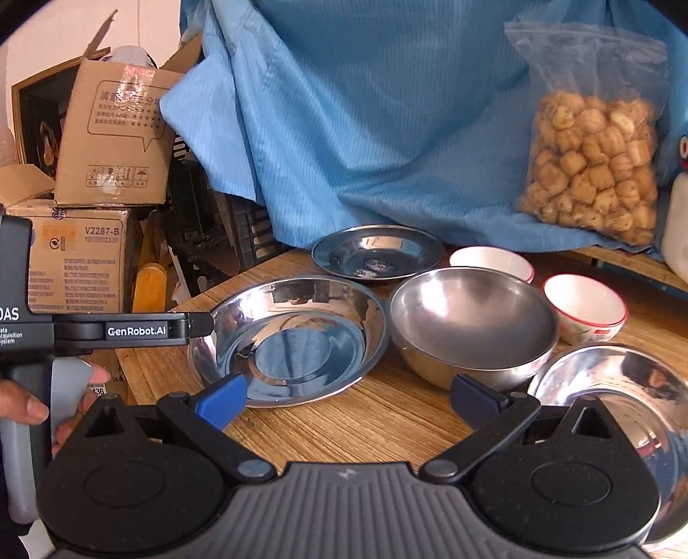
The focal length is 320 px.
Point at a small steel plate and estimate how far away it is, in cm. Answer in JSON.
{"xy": [369, 253], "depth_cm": 40.6}
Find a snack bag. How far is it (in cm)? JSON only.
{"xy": [596, 156], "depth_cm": 21.1}
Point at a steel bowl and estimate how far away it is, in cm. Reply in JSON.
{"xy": [481, 323], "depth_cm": 22.9}
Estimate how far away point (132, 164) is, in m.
0.318
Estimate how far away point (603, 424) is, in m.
0.061
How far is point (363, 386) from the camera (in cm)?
22.5
